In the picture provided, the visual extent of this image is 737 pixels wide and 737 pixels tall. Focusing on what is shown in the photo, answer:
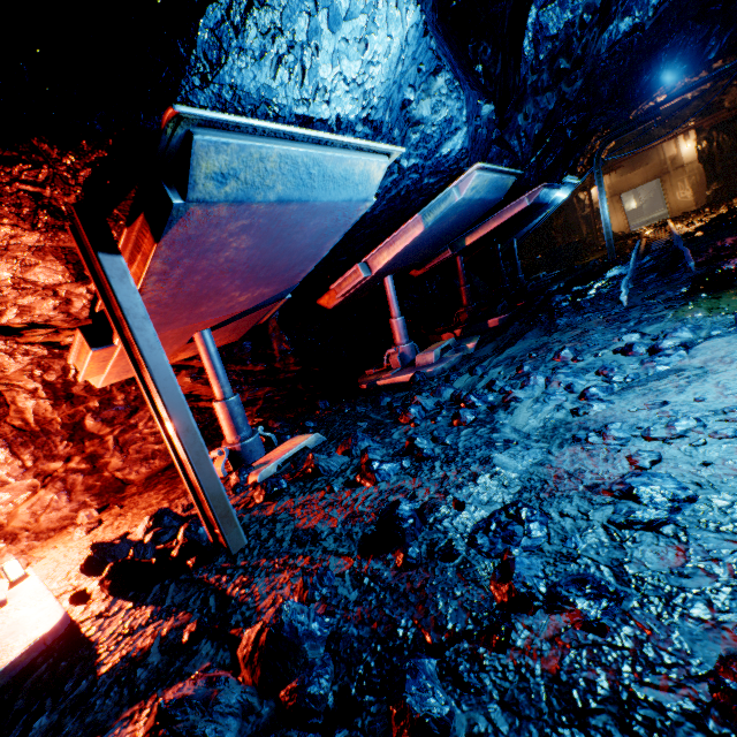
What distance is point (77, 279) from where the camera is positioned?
93.6 inches

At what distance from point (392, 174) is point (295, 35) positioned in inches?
78.3

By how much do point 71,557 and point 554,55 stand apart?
753 cm

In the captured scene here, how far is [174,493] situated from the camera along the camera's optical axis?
3771 mm

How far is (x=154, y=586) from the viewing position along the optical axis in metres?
2.10

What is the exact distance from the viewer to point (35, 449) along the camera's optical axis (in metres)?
4.20

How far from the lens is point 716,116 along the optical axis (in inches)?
623

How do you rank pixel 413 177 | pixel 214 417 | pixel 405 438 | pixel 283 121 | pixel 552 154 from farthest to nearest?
pixel 552 154 → pixel 214 417 → pixel 413 177 → pixel 405 438 → pixel 283 121

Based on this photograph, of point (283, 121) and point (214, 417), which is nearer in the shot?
point (283, 121)

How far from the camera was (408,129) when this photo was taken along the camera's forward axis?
327cm

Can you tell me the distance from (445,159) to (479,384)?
96.2 inches

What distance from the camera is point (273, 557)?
2.03 meters

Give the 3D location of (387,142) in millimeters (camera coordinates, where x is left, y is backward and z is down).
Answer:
(-152, -2957, -1816)

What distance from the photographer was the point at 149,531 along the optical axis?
276 centimetres

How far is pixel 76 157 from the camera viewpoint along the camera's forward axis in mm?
1571

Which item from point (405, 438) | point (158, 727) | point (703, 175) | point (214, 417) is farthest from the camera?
point (703, 175)

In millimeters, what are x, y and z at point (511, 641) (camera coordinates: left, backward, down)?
(-470, -1208, 897)

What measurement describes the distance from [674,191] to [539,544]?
2566 centimetres

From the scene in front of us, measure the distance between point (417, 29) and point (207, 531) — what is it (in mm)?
3333

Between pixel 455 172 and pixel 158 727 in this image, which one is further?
pixel 455 172

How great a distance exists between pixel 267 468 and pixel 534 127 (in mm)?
5951

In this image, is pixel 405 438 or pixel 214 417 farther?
pixel 214 417

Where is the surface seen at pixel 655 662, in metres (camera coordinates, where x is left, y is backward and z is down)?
(-0.78, -1.00, 0.80)
